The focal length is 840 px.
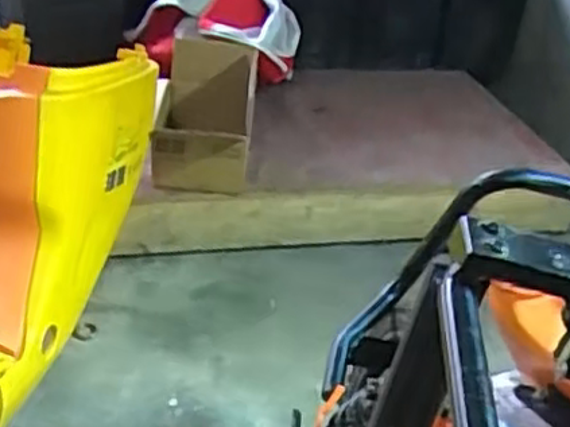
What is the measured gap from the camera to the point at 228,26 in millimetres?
1409

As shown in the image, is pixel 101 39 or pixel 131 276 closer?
pixel 131 276

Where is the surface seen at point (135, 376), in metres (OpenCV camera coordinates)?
(-0.204, 0.223, 1.138)

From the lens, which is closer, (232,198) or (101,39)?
(232,198)

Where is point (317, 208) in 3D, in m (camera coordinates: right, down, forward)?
(0.051, -0.009, 1.352)

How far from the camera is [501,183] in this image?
0.76m

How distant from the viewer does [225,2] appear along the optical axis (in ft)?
4.69

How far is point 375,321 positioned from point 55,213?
414 mm

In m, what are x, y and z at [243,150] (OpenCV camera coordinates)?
(-0.063, -0.095, 1.266)

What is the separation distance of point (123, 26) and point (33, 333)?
0.74 meters

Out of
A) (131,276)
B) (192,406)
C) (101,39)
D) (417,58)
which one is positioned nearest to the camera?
(192,406)

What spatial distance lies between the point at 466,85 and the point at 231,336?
0.78m

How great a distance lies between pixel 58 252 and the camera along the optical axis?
1.01 meters

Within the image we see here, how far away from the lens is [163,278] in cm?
130.6

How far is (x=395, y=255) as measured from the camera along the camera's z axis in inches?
57.46

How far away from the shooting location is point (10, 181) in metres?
0.95

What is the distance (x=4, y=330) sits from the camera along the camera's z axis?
3.127 feet

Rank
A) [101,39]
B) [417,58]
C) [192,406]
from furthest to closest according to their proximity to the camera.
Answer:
[417,58] → [101,39] → [192,406]

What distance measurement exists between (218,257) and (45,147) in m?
0.46

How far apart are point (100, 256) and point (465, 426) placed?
0.81 meters

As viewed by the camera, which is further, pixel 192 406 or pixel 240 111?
pixel 240 111

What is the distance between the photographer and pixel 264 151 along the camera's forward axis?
155.2 cm

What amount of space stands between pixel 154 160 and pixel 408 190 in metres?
0.42
